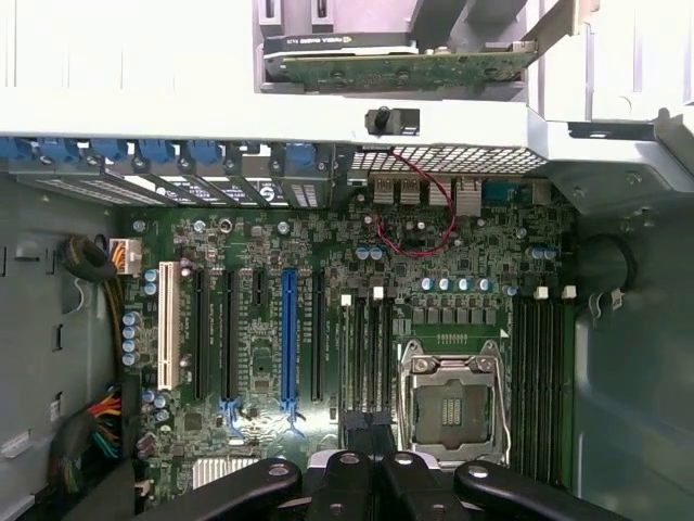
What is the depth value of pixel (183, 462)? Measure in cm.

30.2 cm

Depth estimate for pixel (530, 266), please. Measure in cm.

31.3 cm

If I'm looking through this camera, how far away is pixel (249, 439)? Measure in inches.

11.9 in

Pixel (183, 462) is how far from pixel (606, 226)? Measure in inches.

13.1 in

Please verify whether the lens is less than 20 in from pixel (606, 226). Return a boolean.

true

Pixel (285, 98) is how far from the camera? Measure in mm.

154 mm

